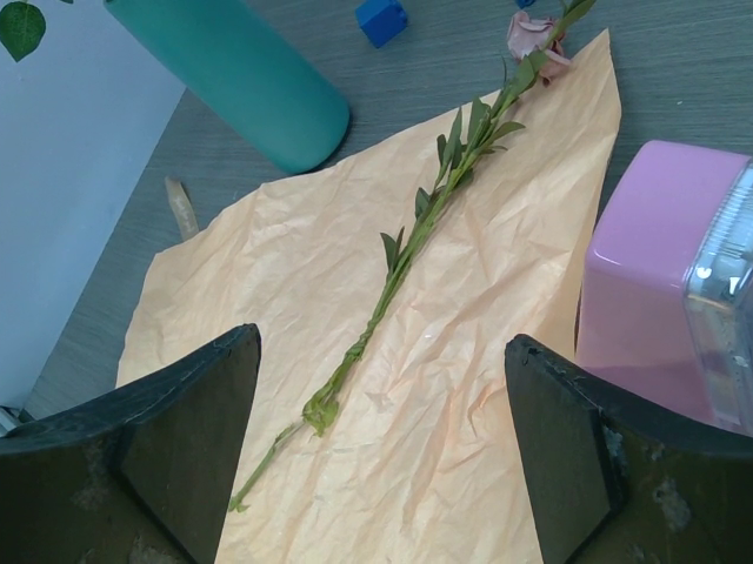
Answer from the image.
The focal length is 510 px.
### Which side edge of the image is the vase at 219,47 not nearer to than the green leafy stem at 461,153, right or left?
right

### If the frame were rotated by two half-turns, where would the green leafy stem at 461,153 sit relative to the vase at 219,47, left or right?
right

